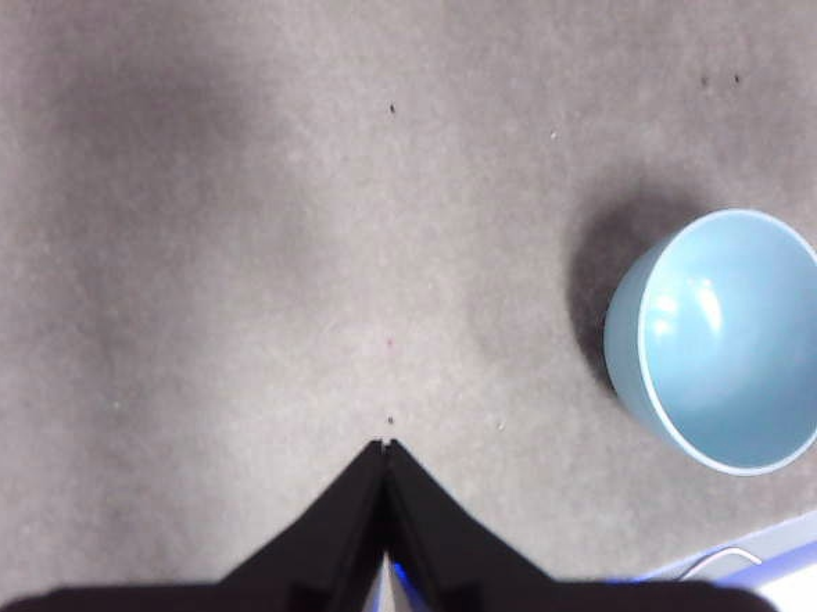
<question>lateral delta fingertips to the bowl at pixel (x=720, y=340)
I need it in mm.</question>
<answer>Maybe 182 millimetres to the right.</answer>
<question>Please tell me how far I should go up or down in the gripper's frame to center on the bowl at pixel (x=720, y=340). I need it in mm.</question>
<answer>Shift 53 millimetres down.</answer>
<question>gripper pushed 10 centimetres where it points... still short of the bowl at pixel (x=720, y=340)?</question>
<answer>yes</answer>
